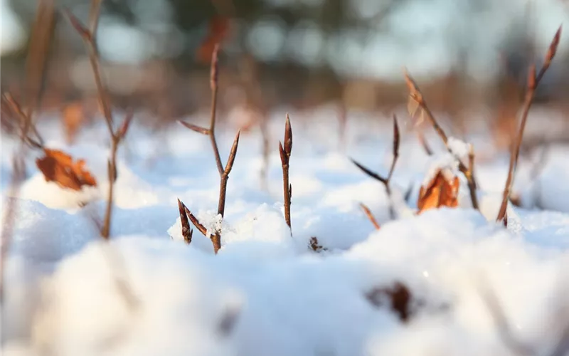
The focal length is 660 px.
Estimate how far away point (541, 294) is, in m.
0.375
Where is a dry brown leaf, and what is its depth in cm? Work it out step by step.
Pixel: (65, 170)
Edge pixels: (38, 158), (96, 185)
Size in the image = sqrt((96 - 38)**2 + (185 - 158)**2) = 64 px
Real size ~ 5.3 cm
Depth = focal length * real size / size in the image = 660 * 5.3 / 64 = 54.7 cm
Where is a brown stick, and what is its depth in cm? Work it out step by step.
Pixel: (104, 105)
Edge pixels: (93, 0), (108, 237)
Size in the image = sqrt((108 - 93)**2 + (237 - 0)**2) = 237 px
Real size ~ 15.9 cm
Depth = focal length * real size / size in the image = 660 * 15.9 / 237 = 44.3 cm
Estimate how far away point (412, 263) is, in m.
0.398
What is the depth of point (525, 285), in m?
0.380
